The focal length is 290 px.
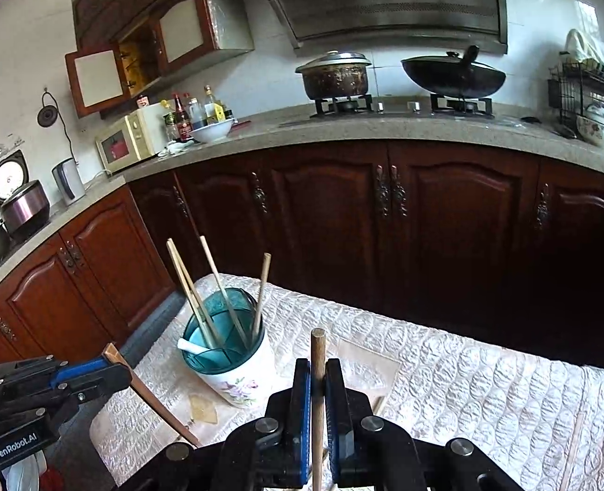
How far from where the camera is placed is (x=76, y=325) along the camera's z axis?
0.978m

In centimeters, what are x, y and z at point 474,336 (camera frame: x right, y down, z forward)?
(60.7, 29.5, 83.9)

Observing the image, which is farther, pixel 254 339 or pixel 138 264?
pixel 138 264

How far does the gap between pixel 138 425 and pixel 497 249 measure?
0.927 metres

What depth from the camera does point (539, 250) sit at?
0.593 m

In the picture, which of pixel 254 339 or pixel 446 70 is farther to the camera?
pixel 446 70

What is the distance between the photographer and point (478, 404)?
27.6cm

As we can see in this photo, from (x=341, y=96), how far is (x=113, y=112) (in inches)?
62.41

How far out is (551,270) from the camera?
1.949 ft

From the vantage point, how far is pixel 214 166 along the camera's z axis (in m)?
0.947

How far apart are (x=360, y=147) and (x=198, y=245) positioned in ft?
2.719

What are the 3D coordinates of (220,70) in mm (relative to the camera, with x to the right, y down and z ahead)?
(-431, -965, 1304)

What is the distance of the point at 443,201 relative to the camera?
0.685 meters

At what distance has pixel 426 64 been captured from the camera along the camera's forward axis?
2.105 ft

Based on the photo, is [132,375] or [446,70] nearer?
[132,375]

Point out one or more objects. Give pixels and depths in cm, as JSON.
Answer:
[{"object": "quilted table", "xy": [494, 402], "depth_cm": 26.5}, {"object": "chopstick", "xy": [318, 412], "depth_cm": 10.2}]

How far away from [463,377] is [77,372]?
1.347ft

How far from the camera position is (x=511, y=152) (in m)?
0.529
